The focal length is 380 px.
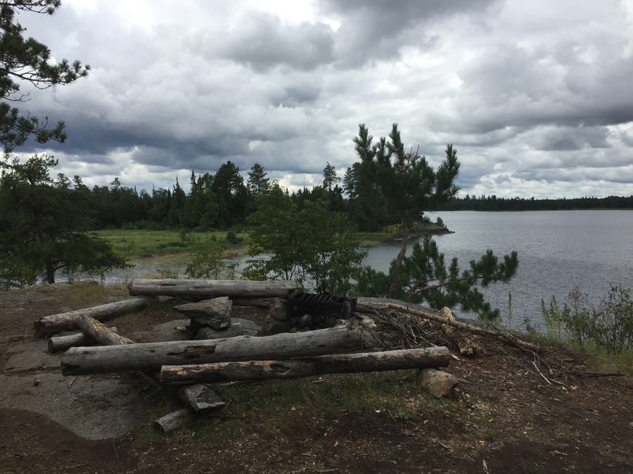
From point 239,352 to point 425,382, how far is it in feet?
7.52

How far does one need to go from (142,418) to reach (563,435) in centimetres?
450

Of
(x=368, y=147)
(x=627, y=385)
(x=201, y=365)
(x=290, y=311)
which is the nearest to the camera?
(x=201, y=365)

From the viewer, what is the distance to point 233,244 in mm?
45281

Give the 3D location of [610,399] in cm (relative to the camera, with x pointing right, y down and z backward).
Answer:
(365, 202, -474)

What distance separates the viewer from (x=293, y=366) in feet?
14.7

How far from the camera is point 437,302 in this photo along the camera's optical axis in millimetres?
12984

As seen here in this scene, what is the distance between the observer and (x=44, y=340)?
6918mm

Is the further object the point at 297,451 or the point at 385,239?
the point at 385,239

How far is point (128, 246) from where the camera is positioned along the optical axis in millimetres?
39281

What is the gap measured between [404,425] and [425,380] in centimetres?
84

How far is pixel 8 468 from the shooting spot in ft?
11.3

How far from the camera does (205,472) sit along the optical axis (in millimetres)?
3375

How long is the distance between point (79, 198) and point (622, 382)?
2177cm

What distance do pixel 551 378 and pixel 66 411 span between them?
6178 millimetres

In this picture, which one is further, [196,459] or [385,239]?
[385,239]

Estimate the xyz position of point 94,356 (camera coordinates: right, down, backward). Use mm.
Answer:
(-2475, 1334, -4258)

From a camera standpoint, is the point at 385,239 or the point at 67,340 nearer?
the point at 67,340

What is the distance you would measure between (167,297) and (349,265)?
4.72m

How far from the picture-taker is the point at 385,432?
390cm

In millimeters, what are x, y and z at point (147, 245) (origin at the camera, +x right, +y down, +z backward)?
(-18460, 921, -41656)

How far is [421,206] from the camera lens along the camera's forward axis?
13758mm

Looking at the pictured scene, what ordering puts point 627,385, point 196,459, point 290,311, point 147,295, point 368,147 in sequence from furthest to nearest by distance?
point 368,147, point 147,295, point 290,311, point 627,385, point 196,459
